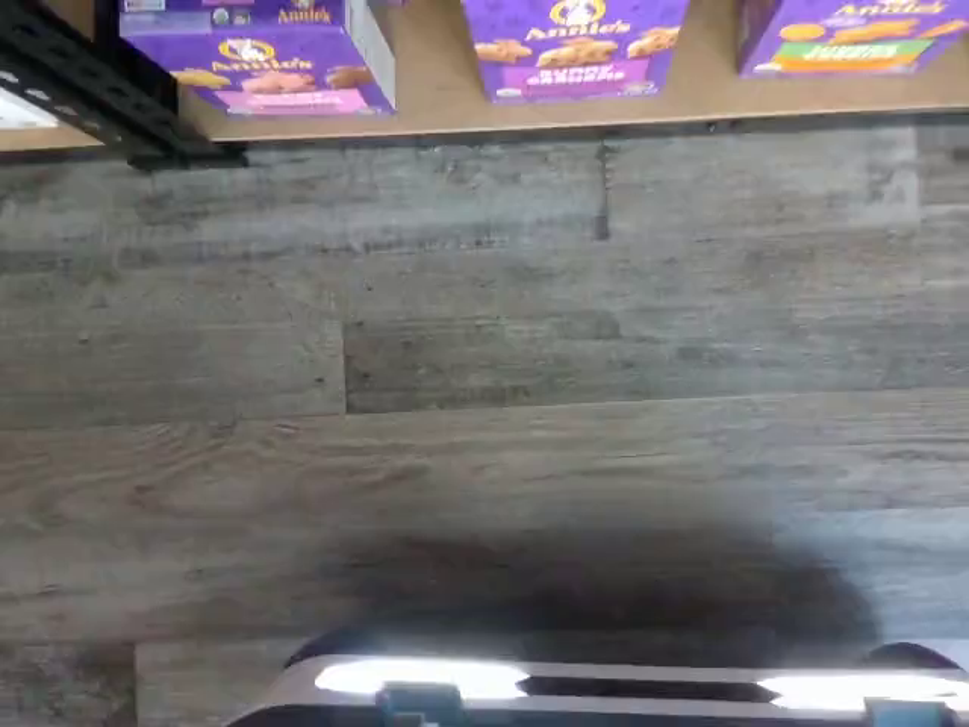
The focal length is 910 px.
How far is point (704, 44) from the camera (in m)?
0.731
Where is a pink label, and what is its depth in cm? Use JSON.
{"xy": [318, 102], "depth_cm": 69.9}
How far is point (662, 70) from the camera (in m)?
0.676
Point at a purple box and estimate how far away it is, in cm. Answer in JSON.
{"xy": [542, 49], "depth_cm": 62.3}
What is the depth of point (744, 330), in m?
0.789
